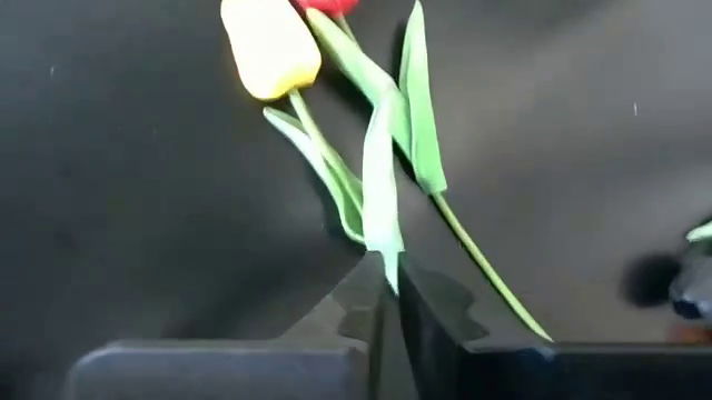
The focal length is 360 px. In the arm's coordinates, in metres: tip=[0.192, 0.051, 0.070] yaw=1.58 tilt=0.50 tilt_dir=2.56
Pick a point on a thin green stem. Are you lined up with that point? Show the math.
Thin green stem: at (475, 253)
Where the gripper would land: (334, 249)
Gap right in the image ≈ 0.082 m
Gap up in the image ≈ -0.004 m
Image right, in the arm's axes = (cos(yaw), sin(yaw)) = (cos(1.58), sin(1.58)) = (-0.009, 1.000)
Image up, in the arm's axes = (-sin(yaw), cos(yaw)) = (-1.000, -0.009)
Move = gap right × image right + gap up × image up = 0.082 × (-0.009, 1.000) + (-0.004) × (-1.000, -0.009) = (0.003, 0.082) m
Goal = tip + move = (0.192, 0.051) + (0.003, 0.082) = (0.195, 0.133) m
Length of the move = √(0.003² + 0.082²) = 0.082 m
Lined up (within 0.02 m)? 0.082 ≥ 0.02, so no
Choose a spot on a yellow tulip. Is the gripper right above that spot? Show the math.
Yellow tulip: at (275, 50)
Where the gripper would land: (334, 249)
Gap right in the image ≈ -0.033 m
Gap up in the image ≈ 0.084 m
Image right, in the arm's axes = (cos(yaw), sin(yaw)) = (cos(1.58), sin(1.58)) = (-0.009, 1.000)
Image up, in the arm's axes = (-sin(yaw), cos(yaw)) = (-1.000, -0.009)
Move = gap right × image right + gap up × image up = -0.033 × (-0.009, 1.000) + 0.084 × (-1.000, -0.009) = (-0.084, -0.034) m
Goal = tip + move = (0.192, 0.051) + (-0.084, -0.034) = (0.108, 0.017) m
Length of the move = √((-0.084)² + (-0.034)²) = 0.091 m
Lined up (within 0.02 m)? 0.091 ≥ 0.02, so no
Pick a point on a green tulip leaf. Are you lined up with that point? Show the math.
Green tulip leaf: at (414, 81)
Where the gripper would land: (334, 249)
Gap right in the image ≈ 0.037 m
Gap up in the image ≈ 0.087 m
Image right, in the arm's axes = (cos(yaw), sin(yaw)) = (cos(1.58), sin(1.58)) = (-0.009, 1.000)
Image up, in the arm's axes = (-sin(yaw), cos(yaw)) = (-1.000, -0.009)
Move = gap right × image right + gap up × image up = 0.037 × (-0.009, 1.000) + 0.087 × (-1.000, -0.009) = (-0.087, 0.036) m
Goal = tip + move = (0.192, 0.051) + (-0.087, 0.036) = (0.105, 0.087) m
Length of the move = √((-0.087)² + 0.036²) = 0.094 m
Lined up (within 0.02 m)? 0.094 ≥ 0.02, so no
